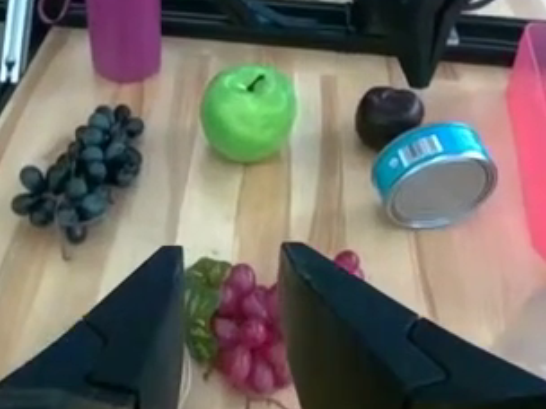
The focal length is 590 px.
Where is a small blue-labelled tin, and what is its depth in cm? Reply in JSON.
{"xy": [435, 173], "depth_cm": 41.4}
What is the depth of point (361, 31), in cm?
63.5
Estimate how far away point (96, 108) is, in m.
0.514
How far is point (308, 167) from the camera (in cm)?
50.9
